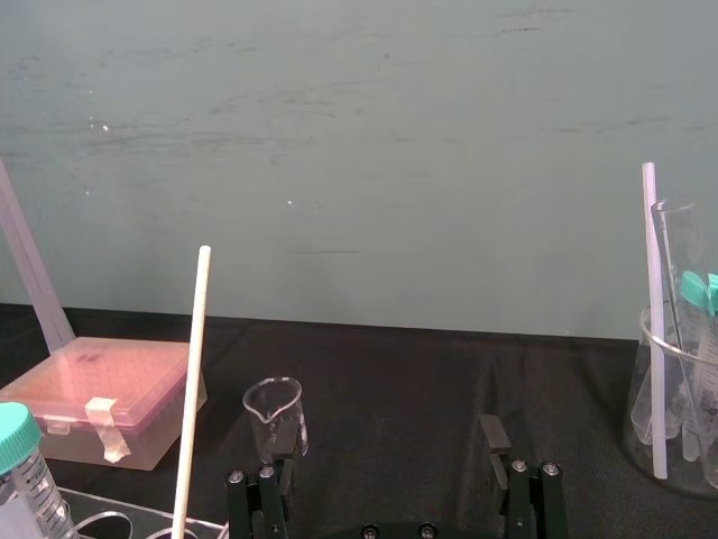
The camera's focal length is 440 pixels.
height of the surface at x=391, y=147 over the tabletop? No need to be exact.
14 cm

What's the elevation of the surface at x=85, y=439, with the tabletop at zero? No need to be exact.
3 cm

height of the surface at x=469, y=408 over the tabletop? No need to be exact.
0 cm

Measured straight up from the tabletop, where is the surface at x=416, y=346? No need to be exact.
0 cm

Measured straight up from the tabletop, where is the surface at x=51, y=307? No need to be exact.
6 cm

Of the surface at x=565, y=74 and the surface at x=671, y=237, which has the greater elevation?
the surface at x=565, y=74

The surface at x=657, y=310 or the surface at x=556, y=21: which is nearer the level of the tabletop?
the surface at x=657, y=310

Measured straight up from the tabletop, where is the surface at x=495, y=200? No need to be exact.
6 cm

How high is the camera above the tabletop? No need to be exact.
24 cm

